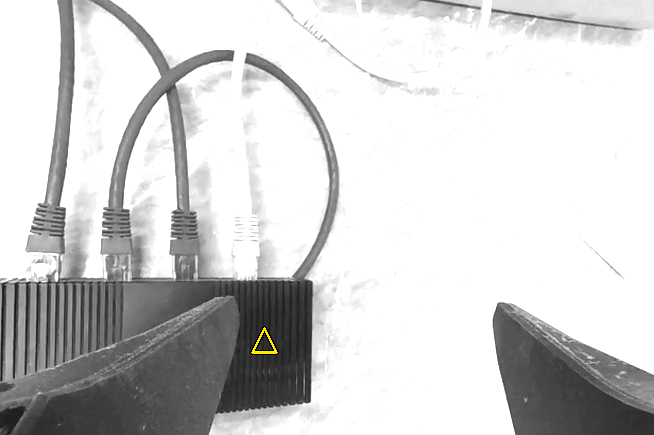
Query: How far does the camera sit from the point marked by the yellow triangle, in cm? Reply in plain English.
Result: It's about 23.0 centimeters away.
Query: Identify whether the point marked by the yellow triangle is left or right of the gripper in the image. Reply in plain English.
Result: I'd say left.
